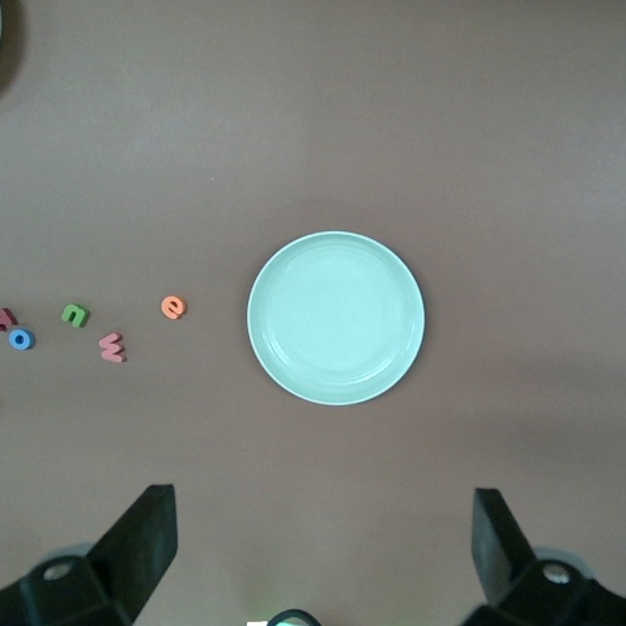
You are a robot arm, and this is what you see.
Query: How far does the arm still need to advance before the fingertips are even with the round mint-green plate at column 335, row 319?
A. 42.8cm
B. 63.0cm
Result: A
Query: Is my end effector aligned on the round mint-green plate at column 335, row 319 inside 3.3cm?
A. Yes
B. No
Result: A
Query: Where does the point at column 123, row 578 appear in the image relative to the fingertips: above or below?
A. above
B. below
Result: B
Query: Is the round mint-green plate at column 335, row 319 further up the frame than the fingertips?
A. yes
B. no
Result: A
